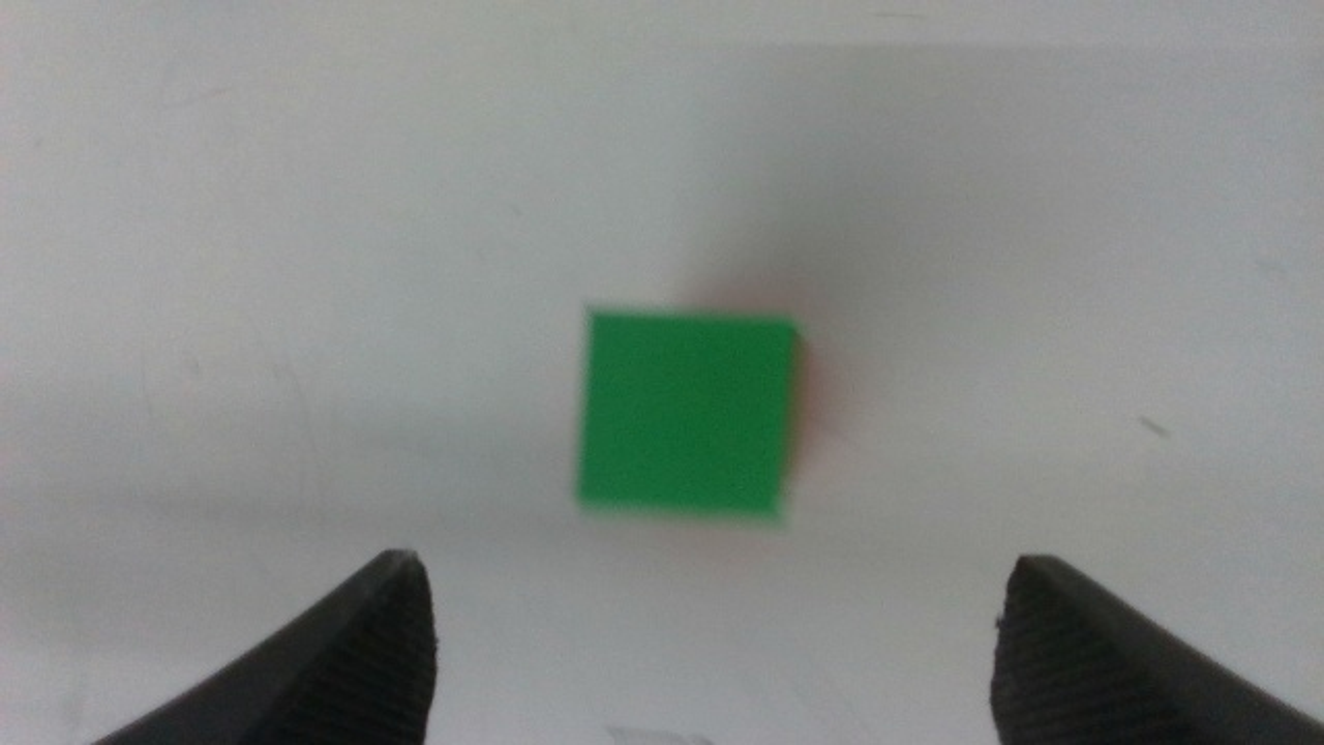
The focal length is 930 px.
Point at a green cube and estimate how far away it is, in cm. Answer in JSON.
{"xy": [687, 390], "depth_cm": 21.4}
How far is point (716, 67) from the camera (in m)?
0.315
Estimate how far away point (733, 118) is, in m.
0.314
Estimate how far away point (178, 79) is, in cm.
34.2
